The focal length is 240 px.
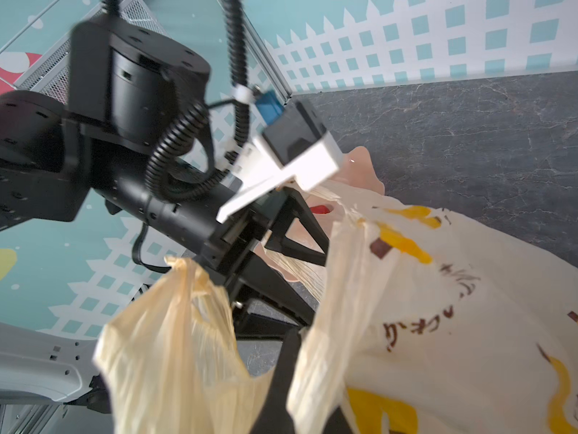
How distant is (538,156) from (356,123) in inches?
12.72

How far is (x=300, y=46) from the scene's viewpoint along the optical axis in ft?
2.153

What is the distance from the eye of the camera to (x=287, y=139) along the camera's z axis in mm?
138

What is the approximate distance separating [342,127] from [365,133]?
7.3cm

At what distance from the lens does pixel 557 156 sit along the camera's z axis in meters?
0.292

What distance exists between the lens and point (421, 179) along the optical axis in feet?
1.270

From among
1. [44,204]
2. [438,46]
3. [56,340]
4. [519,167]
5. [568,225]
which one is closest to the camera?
[44,204]

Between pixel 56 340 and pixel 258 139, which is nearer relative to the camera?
pixel 258 139

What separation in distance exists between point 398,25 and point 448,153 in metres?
0.277

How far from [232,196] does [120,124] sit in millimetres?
81

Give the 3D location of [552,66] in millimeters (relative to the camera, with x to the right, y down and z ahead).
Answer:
(436, -233, 367)

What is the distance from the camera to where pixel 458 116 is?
400 millimetres

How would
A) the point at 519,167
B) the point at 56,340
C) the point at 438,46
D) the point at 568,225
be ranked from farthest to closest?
the point at 438,46, the point at 56,340, the point at 519,167, the point at 568,225

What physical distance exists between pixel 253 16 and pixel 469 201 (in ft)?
2.307

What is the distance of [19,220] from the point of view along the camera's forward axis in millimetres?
167

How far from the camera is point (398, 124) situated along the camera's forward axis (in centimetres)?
46.9

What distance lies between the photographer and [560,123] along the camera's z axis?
1.004 ft

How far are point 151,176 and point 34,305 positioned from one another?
0.687 meters

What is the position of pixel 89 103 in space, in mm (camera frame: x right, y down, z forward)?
(-120, -64, 150)

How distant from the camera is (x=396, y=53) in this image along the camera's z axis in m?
0.509

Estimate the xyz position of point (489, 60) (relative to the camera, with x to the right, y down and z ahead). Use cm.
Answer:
(36.9, -26.9, 41.4)

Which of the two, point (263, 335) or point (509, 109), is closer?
point (263, 335)
